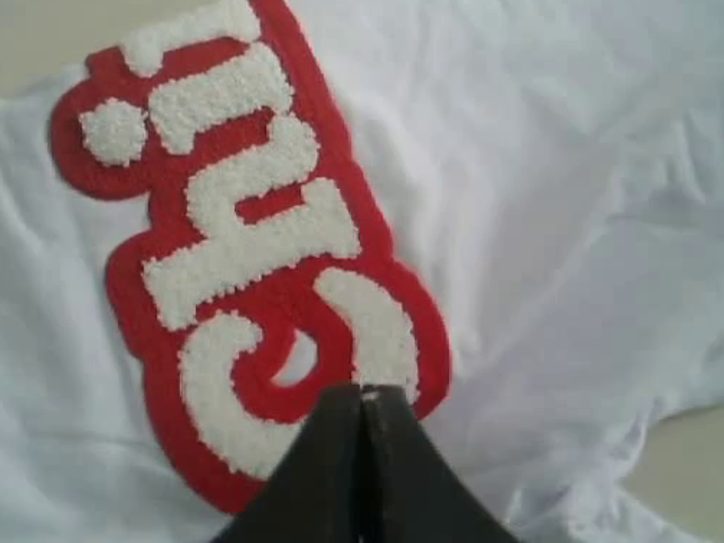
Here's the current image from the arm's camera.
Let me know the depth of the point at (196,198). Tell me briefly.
The point at (196,198) appears at a camera distance of 24.6 centimeters.
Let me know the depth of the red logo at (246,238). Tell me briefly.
The red logo at (246,238) appears at a camera distance of 24.3 centimeters.
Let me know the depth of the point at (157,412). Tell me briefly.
The point at (157,412) appears at a camera distance of 22.2 centimeters.
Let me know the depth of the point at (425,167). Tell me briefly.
The point at (425,167) appears at a camera distance of 25.6 centimeters.
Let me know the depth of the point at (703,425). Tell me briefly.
The point at (703,425) appears at a camera distance of 23.4 centimeters.
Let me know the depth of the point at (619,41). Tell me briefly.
The point at (619,41) appears at a camera distance of 27.8 centimeters.
